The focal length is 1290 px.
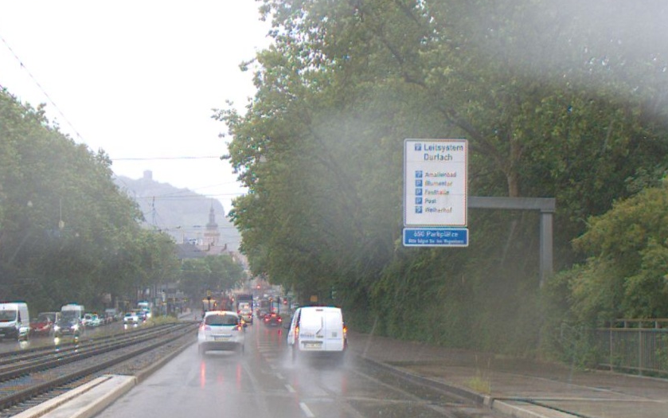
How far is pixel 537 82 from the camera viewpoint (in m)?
38.2

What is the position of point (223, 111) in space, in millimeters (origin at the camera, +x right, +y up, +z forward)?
(-5879, 4900, 68311)

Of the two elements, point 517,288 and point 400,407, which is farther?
point 517,288

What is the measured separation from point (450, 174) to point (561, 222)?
418 cm

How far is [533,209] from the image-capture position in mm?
41394

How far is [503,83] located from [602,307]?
9078 mm

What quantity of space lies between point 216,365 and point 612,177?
53.6 feet

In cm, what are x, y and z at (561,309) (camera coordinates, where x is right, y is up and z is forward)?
(645, -271, 3662)

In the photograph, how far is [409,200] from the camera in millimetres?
38797

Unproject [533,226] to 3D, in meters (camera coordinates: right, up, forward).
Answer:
(6.34, -0.56, 41.31)

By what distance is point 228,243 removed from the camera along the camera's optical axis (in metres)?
38.5

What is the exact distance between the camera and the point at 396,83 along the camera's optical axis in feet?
153

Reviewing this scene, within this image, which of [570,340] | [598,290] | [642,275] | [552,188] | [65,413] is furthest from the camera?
[552,188]

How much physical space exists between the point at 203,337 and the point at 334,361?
10571mm

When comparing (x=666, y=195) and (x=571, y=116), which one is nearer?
(x=666, y=195)

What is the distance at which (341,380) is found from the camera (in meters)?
39.1

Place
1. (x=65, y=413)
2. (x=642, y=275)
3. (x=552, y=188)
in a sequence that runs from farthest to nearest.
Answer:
1. (x=552, y=188)
2. (x=642, y=275)
3. (x=65, y=413)

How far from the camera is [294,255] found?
38922mm

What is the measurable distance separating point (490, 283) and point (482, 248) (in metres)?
1.09

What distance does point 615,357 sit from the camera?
99.6ft

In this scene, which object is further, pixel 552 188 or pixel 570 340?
pixel 552 188

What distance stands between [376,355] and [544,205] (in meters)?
6.70

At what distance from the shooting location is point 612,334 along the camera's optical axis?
31.2 metres
